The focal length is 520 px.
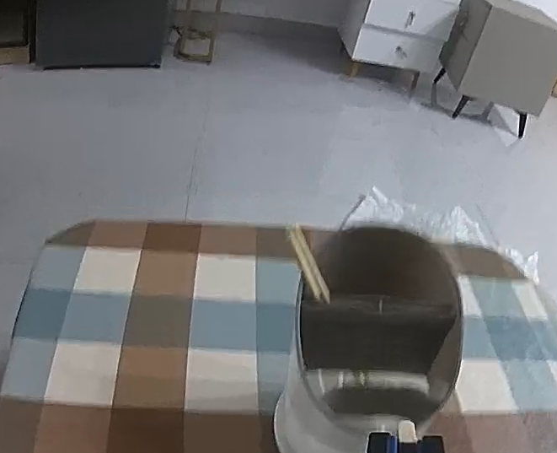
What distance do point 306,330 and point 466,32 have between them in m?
1.764

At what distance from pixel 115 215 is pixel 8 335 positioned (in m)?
0.382

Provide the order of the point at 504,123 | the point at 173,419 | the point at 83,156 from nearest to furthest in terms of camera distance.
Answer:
1. the point at 173,419
2. the point at 83,156
3. the point at 504,123

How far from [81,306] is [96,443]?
0.146m

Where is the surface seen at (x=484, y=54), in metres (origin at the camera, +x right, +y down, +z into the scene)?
(0.691, -0.639, 1.683)

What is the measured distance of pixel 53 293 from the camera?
0.485 m

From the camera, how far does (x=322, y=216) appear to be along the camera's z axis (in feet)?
4.085

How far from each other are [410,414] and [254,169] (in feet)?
3.612

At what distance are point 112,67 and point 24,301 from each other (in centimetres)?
150.3

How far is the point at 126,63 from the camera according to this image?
177.5 centimetres

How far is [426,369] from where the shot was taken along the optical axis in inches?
13.66

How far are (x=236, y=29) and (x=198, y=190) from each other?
122.9 centimetres

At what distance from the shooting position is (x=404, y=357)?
0.343 meters

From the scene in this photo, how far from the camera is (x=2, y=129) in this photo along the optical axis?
138.4cm

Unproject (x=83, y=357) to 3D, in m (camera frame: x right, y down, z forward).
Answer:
(-0.178, 0.106, 0.432)

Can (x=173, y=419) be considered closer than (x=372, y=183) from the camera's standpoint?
Yes

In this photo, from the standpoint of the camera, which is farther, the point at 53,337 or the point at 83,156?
the point at 83,156

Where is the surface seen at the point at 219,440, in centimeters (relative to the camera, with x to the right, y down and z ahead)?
(-5.2, 16.5, 38.6)

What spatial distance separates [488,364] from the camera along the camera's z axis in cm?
48.3

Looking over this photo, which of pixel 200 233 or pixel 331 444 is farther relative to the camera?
pixel 200 233

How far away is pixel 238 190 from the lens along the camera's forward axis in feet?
4.193

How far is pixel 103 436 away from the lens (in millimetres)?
375

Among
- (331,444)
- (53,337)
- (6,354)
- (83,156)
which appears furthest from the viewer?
(83,156)
